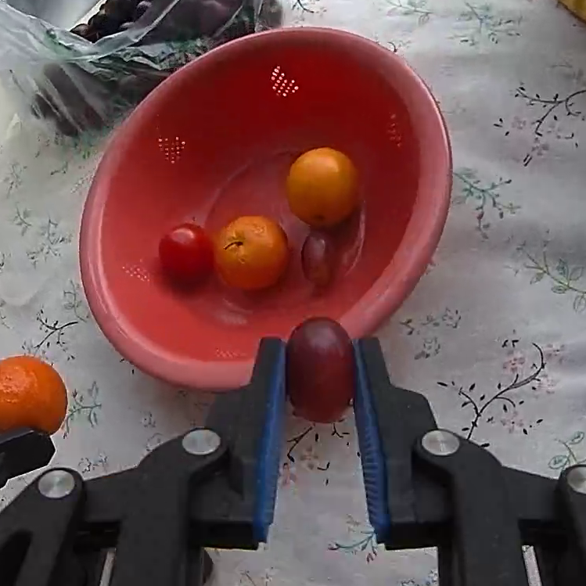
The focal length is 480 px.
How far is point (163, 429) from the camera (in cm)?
24.3
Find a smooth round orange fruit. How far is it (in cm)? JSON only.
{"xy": [22, 392], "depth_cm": 14.7}
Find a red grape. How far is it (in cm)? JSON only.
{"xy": [317, 353], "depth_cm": 11.5}
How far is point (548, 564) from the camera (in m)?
0.062
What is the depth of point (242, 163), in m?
0.294
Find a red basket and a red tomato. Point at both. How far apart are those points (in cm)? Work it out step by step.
Red basket: pixel (208, 149), depth ≈ 29.1 cm
Red tomato: pixel (187, 257), depth ≈ 25.3 cm
Difference in the image plane ≈ 6.6 cm
Depth difference = 29.1 − 25.3 = 3.8 cm
Straight-line distance = √(difference in the image plane² + depth difference²) = √(6.6² + 3.8²) = 7.6 cm
